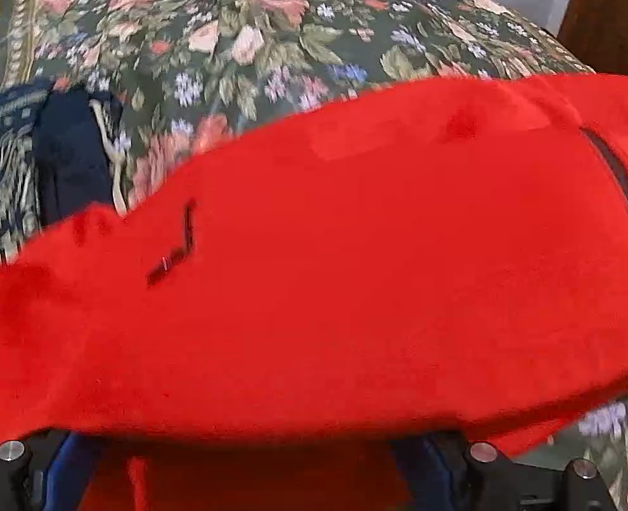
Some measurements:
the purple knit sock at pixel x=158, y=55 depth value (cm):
not visible
the point at x=61, y=236 depth (from camera) (cm):
16.5
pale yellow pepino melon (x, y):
no pale yellow pepino melon in this image
camera depth of the point at x=331, y=63 (cm):
23.3
